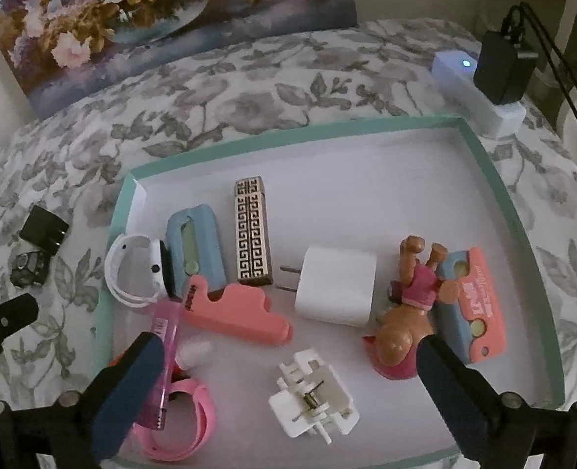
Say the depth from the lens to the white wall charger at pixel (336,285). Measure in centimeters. Around 16.2 cm.
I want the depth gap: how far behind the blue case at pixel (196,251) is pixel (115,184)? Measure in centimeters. Around 7.1 cm.
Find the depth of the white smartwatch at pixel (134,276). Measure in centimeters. Around 21.5 cm.
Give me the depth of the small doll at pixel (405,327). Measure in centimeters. Around 13.6 cm.
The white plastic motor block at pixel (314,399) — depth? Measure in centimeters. Around 12.3 cm.
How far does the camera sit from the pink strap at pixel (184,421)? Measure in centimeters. Around 16.0 cm.
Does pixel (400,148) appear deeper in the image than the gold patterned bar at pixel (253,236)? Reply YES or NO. YES.
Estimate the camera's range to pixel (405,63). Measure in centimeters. Around 29.5 cm.
